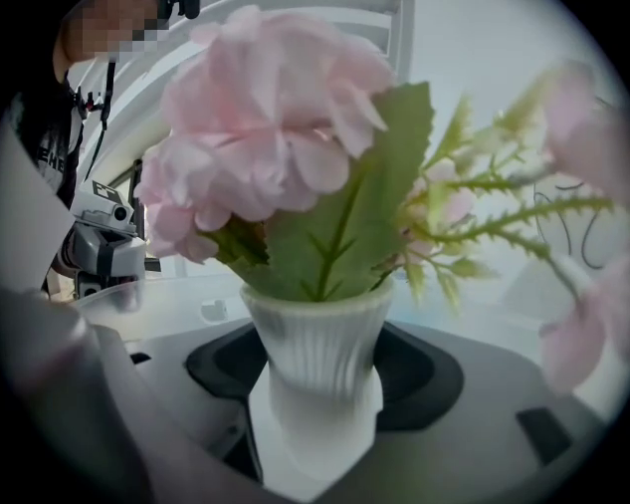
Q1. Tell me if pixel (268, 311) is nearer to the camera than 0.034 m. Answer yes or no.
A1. no

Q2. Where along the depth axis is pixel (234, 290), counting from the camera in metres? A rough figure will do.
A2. 0.47

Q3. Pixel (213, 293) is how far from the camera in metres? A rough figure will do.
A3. 0.47

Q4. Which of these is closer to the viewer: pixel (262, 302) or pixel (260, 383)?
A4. pixel (262, 302)

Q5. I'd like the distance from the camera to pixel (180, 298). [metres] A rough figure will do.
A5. 0.43

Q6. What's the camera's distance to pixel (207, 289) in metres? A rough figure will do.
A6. 0.48

